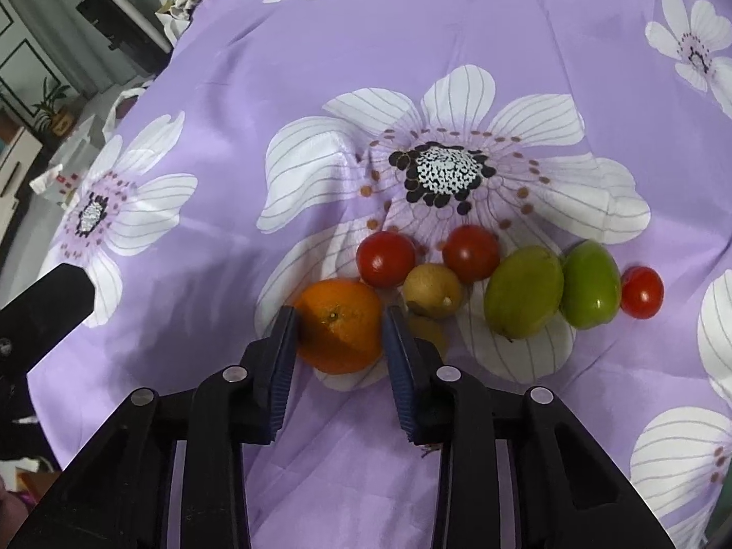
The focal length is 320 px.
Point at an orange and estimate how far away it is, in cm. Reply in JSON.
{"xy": [338, 326], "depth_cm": 11.9}
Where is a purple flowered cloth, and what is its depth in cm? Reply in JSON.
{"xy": [292, 61], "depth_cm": 26.5}
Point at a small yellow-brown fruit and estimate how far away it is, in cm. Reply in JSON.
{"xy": [433, 291], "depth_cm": 13.0}
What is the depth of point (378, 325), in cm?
12.4
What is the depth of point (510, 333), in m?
0.12
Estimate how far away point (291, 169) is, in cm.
17.4
